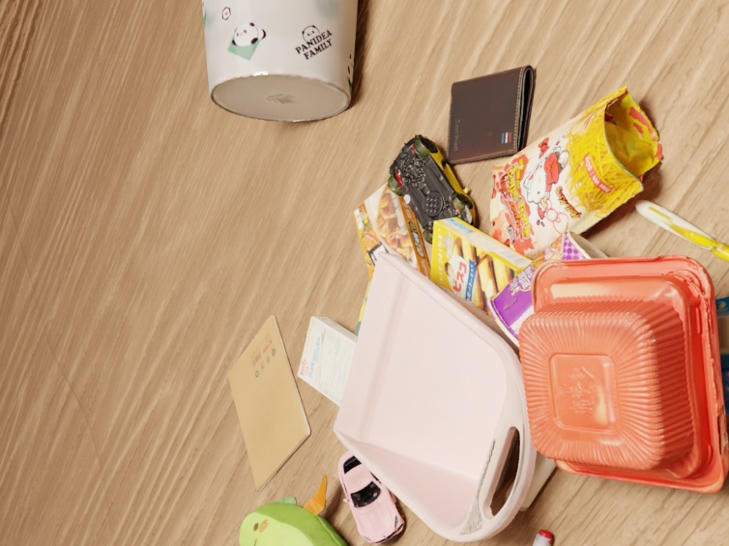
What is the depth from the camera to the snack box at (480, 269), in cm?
91.8
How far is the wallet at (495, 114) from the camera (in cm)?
97.3
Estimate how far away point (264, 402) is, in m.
1.259
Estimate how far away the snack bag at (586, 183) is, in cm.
85.9
